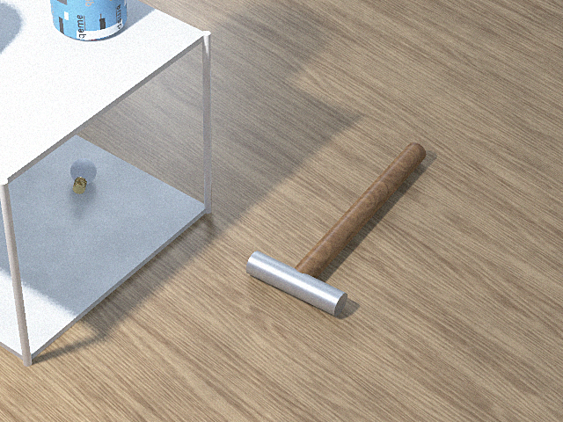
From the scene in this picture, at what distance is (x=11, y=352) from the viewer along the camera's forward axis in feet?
4.882

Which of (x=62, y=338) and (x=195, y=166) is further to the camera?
(x=195, y=166)

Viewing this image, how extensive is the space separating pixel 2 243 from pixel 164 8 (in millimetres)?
478

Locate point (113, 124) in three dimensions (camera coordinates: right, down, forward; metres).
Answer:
(-0.200, -0.103, 1.758)

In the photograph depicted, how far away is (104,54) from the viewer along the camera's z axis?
1.454 meters

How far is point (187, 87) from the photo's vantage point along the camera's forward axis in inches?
71.40

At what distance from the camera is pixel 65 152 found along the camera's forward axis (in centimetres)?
170.7

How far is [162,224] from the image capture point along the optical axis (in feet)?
5.321

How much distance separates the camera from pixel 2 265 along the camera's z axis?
5.149 ft

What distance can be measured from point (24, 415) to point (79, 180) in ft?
1.031

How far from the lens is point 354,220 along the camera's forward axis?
5.286 ft

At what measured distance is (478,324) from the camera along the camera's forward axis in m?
1.534

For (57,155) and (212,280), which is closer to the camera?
(212,280)

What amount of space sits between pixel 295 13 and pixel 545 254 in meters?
0.520

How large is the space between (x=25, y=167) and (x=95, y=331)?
0.246 m

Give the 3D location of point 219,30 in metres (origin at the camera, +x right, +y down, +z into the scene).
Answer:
(-0.080, -0.233, 1.903)

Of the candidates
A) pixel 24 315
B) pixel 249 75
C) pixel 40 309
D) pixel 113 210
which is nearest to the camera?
pixel 24 315
